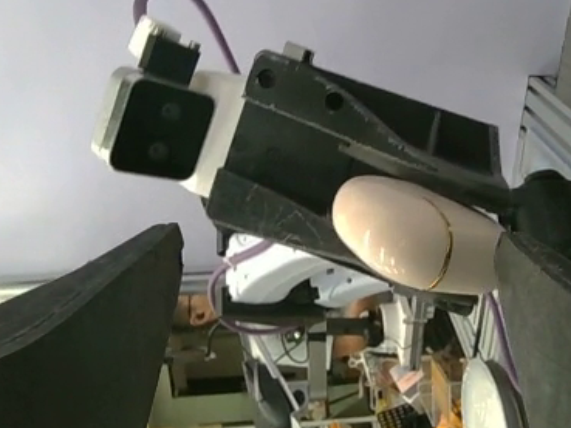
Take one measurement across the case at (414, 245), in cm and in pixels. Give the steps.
Real size ≈ 2.7 cm
Endpoints: (401, 284), (432, 192)
Size in pixels = √((432 − 401)² + (284 − 192)²) = 97 px
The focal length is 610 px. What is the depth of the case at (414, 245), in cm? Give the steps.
Depth = focal length × real size ÷ size in pixels = 610 × 2.7 ÷ 97 = 17.0 cm
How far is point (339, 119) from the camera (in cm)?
22.1
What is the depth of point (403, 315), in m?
1.53
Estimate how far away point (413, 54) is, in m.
0.79
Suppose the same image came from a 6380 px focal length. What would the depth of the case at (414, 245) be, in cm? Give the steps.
Depth = focal length × real size ÷ size in pixels = 6380 × 2.7 ÷ 97 = 177.6 cm
